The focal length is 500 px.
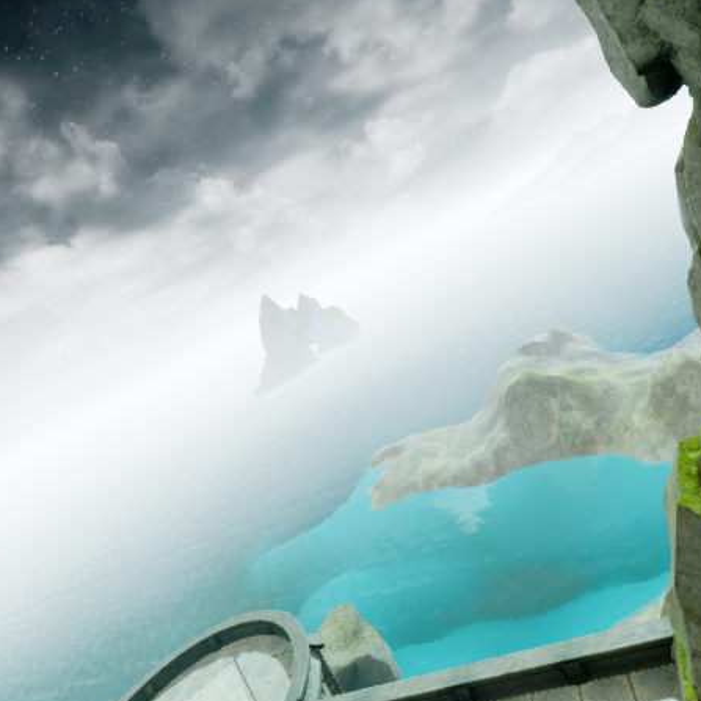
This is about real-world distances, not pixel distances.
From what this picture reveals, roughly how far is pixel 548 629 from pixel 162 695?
77.9 feet

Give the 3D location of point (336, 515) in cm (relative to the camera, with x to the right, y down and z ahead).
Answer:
(-170, 1976, 6326)

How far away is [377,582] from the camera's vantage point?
4786 cm

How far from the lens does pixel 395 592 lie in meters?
46.9

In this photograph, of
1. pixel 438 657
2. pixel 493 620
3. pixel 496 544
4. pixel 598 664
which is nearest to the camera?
pixel 598 664

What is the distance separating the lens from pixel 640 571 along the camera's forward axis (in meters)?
37.5

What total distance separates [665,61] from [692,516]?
387 inches

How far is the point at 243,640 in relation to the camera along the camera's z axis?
92.0 ft

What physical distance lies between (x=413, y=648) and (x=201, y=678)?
1739cm

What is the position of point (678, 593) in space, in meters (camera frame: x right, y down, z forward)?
(7.98, 5.83, 12.82)

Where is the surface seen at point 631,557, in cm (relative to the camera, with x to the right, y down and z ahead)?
(2066, 1498, 3846)

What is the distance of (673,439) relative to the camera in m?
41.3

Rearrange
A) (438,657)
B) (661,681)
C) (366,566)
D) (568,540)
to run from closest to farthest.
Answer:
1. (661,681)
2. (438,657)
3. (568,540)
4. (366,566)

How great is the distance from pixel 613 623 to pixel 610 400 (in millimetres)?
22563

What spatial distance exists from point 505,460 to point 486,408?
48.3ft

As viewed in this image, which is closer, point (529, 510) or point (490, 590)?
point (490, 590)

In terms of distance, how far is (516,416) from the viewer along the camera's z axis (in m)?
52.8

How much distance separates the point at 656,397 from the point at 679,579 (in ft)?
119

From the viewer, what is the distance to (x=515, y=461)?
51439 millimetres

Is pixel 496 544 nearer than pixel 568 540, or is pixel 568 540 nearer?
pixel 568 540

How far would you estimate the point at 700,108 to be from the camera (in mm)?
8127

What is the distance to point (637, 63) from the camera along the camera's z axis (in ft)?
26.8

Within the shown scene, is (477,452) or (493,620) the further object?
(477,452)
